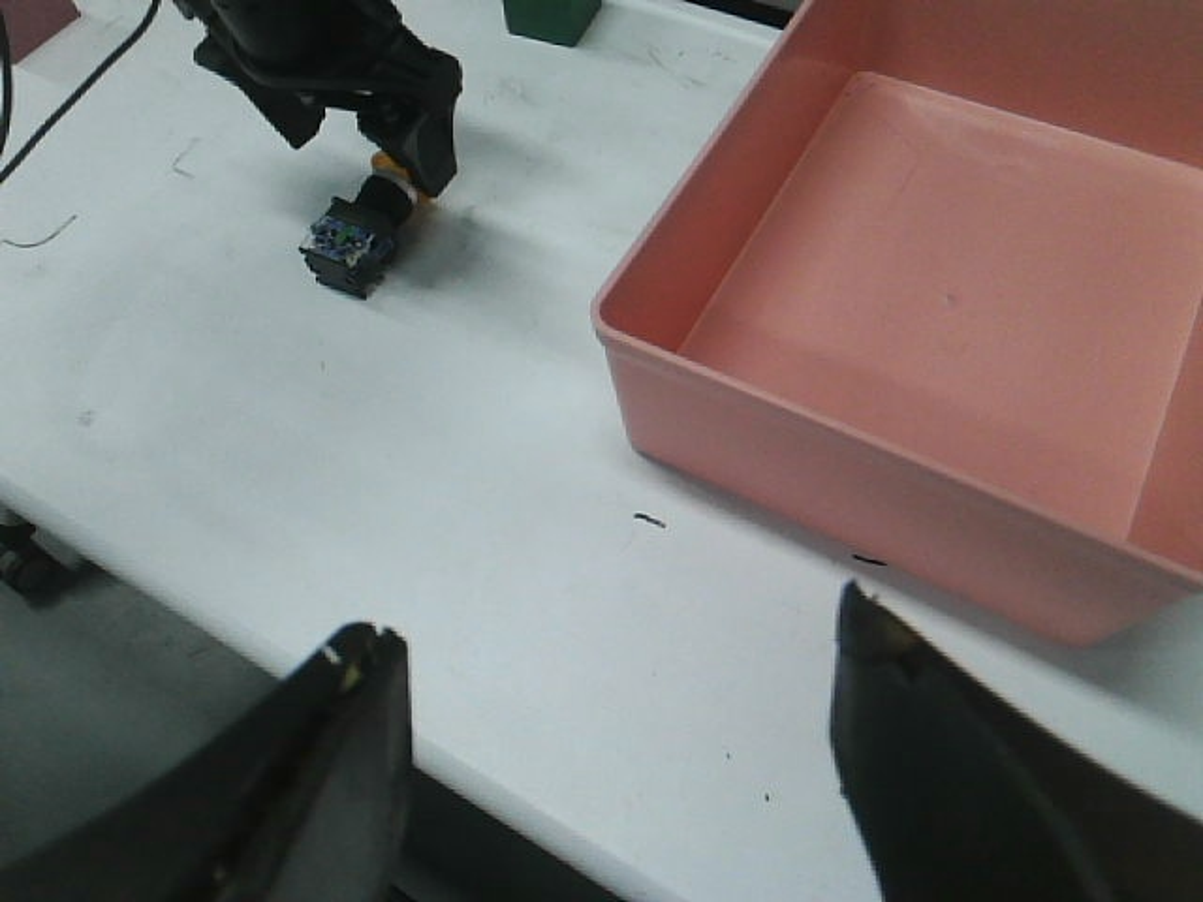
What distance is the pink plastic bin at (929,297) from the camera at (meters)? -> 0.475 metres
